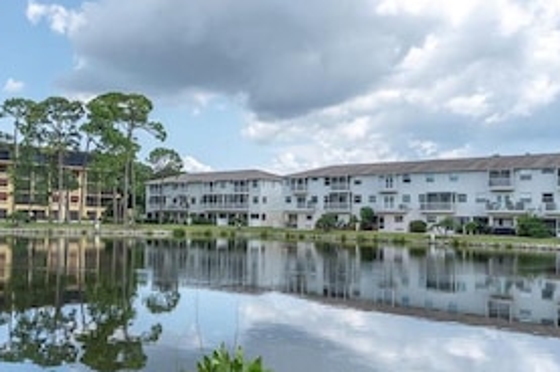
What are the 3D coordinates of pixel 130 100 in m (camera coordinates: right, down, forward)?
(-13.18, -7.50, 54.39)

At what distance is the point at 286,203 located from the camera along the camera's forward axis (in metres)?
72.7

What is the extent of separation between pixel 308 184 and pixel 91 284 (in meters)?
52.0

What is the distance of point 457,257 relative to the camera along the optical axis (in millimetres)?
35767

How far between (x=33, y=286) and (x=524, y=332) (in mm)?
13460

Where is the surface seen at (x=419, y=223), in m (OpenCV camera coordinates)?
(12.08, 3.35, 58.80)

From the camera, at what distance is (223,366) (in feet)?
21.9

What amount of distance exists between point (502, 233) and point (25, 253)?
41022mm

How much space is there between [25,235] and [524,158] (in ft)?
140

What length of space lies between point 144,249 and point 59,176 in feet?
79.4

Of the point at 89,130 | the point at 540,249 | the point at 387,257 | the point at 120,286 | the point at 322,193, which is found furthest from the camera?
the point at 322,193

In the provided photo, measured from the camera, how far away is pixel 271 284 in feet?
70.9

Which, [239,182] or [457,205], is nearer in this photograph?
[457,205]

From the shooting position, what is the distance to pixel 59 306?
15.3 m

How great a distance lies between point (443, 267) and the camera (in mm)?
29608

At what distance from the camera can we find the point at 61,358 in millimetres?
10120

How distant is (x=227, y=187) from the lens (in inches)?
2941

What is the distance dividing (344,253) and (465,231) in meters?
23.1

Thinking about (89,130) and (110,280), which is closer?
(110,280)

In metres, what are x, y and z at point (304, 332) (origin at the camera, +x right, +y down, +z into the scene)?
(0.44, 2.98, 13.10)

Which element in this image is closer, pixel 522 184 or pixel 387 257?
pixel 387 257

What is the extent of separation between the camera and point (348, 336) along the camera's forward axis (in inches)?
505

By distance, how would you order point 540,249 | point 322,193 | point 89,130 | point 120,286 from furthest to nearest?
point 322,193 → point 89,130 → point 540,249 → point 120,286
